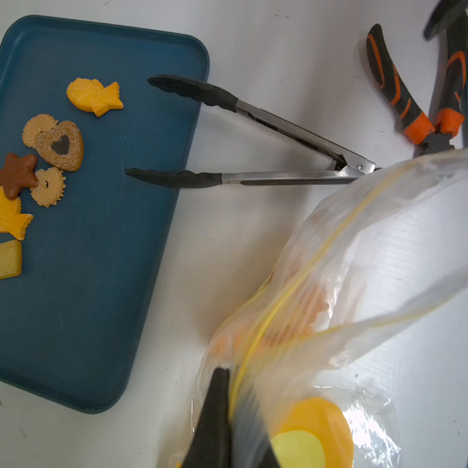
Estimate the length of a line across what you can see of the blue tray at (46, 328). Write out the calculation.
Real size ≈ 38.5 cm
Edge pixels: (5, 381), (122, 26)
Apparent size = sqrt((122 - 5)^2 + (381 - 26)^2) = 374 px
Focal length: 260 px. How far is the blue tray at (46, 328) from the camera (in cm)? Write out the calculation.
Distance from the camera = focal length * real size / apparent size = 260 * 38.5 / 374 = 26.8 cm
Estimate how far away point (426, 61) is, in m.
0.263
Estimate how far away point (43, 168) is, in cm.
29.4
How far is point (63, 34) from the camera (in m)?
0.319
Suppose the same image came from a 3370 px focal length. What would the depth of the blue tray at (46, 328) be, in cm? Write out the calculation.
Distance from the camera = focal length * real size / apparent size = 3370 * 38.5 / 374 = 346.9 cm
